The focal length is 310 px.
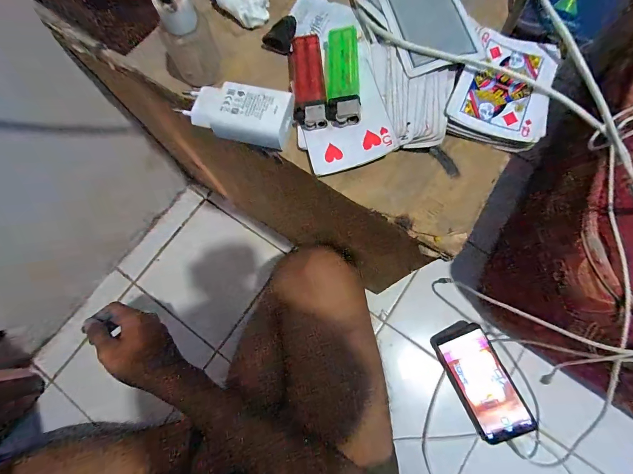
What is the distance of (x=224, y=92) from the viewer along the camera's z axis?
0.224m

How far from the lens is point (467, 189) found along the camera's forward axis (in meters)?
0.218

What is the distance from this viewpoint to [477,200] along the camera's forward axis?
0.705 ft

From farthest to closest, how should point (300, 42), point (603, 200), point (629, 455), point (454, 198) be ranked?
point (629, 455), point (603, 200), point (300, 42), point (454, 198)

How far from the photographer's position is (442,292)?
52.7 cm

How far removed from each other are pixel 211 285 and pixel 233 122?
1.293 feet

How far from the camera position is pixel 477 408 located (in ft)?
1.525

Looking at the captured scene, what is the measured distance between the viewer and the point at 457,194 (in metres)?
0.218

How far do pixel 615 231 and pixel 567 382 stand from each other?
286 mm

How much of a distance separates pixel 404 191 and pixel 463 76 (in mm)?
98

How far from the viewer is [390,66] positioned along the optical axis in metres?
0.236

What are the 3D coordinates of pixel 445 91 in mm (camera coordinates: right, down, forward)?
(95, -108, 228)

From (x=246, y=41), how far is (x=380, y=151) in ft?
0.523

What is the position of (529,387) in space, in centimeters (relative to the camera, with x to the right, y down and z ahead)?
(33.3, 23.6, 48.3)

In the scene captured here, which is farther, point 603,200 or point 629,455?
point 629,455

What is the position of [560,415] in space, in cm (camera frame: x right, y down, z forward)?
(36.9, 26.9, 46.7)

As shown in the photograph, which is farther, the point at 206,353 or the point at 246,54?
the point at 206,353

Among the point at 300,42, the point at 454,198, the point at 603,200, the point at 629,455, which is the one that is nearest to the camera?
the point at 454,198

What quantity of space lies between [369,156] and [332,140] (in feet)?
0.102

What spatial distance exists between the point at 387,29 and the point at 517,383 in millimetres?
533

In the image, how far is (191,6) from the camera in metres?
0.213

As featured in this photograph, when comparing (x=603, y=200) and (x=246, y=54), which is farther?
(x=603, y=200)

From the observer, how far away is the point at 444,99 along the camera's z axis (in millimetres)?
226
